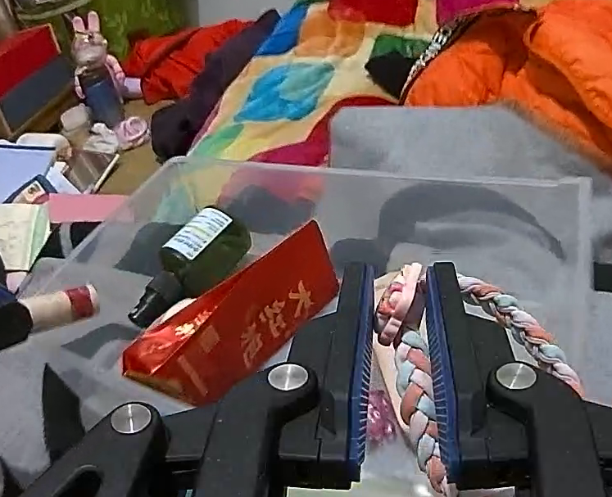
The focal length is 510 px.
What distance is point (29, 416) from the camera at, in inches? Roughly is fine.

The depth is 11 inches.

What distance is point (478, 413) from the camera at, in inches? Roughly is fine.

The depth is 3 inches.

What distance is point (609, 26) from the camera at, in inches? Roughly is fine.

The depth is 16 inches.

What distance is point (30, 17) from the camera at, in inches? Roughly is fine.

The depth is 63 inches.

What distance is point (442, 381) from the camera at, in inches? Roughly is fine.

The depth is 3 inches.

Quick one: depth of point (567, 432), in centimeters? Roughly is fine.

Around 6 centimeters.

